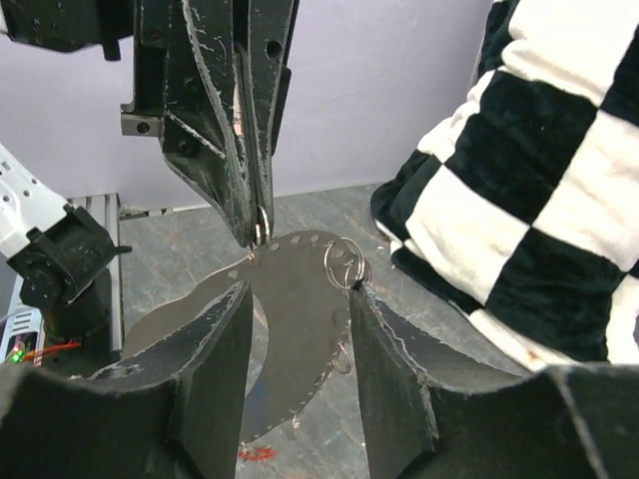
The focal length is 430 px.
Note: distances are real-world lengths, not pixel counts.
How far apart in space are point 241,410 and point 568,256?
483mm

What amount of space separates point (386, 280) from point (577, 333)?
0.237 metres

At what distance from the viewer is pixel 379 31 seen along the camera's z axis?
759 millimetres

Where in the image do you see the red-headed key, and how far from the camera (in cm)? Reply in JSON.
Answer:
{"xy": [257, 454], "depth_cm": 40.2}

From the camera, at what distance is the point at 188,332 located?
9.5 cm

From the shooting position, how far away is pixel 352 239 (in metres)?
0.695

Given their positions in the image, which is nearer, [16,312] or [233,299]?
[233,299]

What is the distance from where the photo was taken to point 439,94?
0.880 m

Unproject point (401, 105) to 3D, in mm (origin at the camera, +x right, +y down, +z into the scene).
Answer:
(163, -266, 861)

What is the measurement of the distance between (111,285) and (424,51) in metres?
0.677

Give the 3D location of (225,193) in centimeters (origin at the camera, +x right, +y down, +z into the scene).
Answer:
(-3.9, -1.9, 17.9)

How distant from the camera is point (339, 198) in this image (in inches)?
31.34

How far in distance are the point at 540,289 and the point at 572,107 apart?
0.207 meters

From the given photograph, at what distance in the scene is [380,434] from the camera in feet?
0.290

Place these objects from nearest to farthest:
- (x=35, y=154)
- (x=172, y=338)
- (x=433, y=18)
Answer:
(x=172, y=338), (x=35, y=154), (x=433, y=18)

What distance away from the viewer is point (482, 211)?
0.538m

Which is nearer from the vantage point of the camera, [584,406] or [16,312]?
[584,406]

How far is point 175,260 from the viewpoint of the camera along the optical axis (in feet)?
2.018
